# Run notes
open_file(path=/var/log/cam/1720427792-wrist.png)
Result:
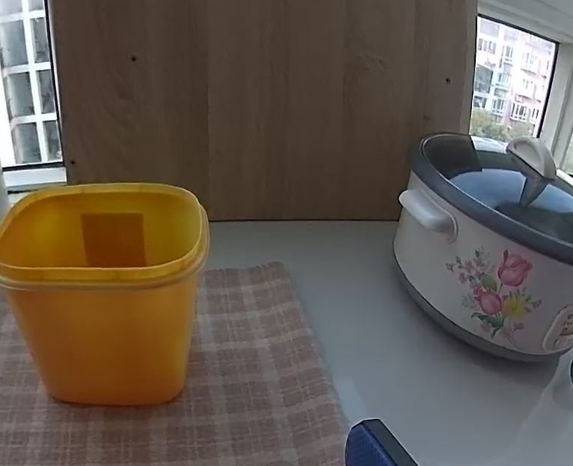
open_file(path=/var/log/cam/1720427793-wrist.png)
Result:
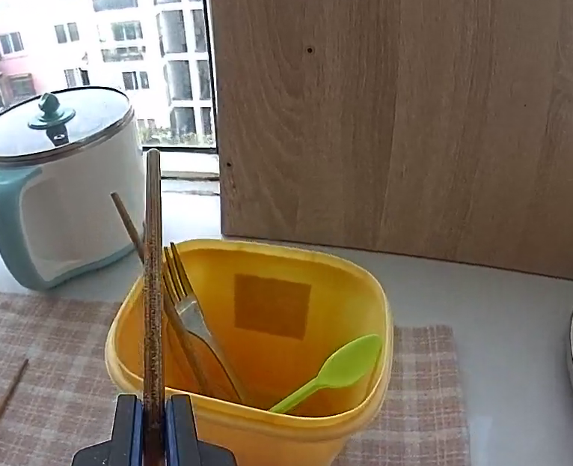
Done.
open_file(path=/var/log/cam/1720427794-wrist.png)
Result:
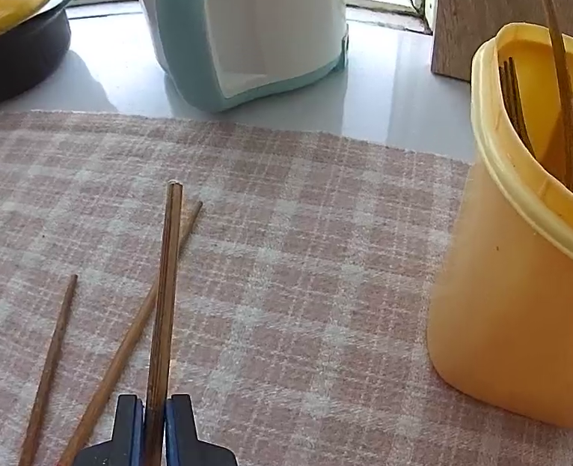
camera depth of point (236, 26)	28.6 cm
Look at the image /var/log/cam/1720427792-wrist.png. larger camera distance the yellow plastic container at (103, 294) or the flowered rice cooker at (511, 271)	the flowered rice cooker
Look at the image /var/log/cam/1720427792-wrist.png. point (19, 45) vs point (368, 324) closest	point (368, 324)
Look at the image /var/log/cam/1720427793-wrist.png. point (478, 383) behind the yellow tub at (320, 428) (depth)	18.8 cm
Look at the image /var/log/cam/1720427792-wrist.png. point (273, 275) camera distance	48.9 cm
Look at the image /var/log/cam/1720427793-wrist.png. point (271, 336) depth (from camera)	31.7 cm
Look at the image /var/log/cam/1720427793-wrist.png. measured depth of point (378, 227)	48.9 cm
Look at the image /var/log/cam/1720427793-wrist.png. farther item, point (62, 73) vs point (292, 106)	point (62, 73)
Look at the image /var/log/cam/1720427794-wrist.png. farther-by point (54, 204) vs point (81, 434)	9.8 cm
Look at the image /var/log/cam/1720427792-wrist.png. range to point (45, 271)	23.6 cm
